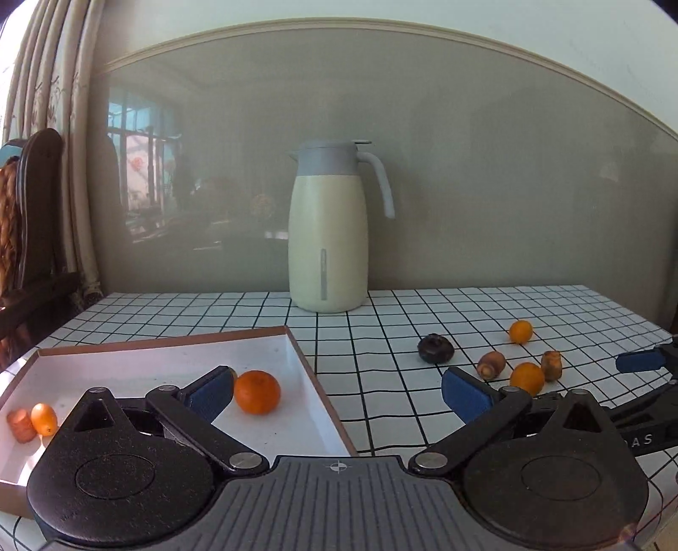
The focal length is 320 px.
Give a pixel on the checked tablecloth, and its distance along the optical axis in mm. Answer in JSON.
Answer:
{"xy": [381, 339], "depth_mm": 423}

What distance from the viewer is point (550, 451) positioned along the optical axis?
55 mm

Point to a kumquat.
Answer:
(44,419)

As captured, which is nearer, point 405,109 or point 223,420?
point 223,420

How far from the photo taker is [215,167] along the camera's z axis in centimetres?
55.3

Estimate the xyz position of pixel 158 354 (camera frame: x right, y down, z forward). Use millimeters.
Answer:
(-200, 68, 307)

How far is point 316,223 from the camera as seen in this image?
0.46 m

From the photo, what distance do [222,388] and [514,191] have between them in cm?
68.1

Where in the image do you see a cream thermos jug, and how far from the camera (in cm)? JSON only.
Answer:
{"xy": [328, 231], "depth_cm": 46.3}

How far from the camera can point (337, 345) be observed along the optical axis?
1.332 ft

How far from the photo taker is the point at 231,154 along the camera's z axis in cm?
54.7

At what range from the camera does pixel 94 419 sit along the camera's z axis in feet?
0.23

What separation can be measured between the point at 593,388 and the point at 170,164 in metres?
0.79

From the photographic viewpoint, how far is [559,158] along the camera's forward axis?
1.840 ft

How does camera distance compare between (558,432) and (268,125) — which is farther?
(268,125)

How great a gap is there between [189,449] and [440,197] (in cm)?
61.9

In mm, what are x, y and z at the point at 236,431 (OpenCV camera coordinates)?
(-89, 120, 247)

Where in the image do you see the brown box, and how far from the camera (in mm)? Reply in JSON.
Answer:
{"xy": [318, 392], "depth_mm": 246}

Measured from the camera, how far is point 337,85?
51.3 cm

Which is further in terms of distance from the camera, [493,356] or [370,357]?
[370,357]

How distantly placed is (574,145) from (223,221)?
82.8cm
